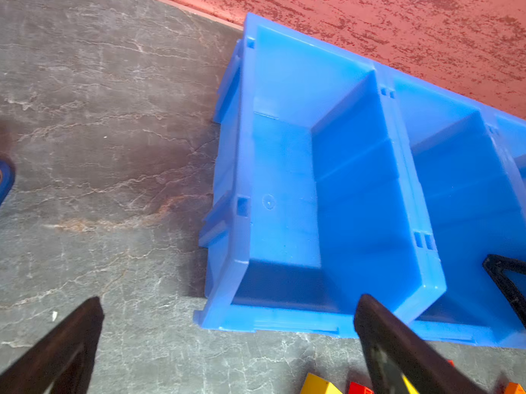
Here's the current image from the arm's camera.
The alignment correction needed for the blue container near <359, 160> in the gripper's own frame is 0.136 meters to the right and 0.026 meters down.
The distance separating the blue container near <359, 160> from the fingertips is 0.221 meters.
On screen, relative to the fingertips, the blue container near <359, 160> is higher.
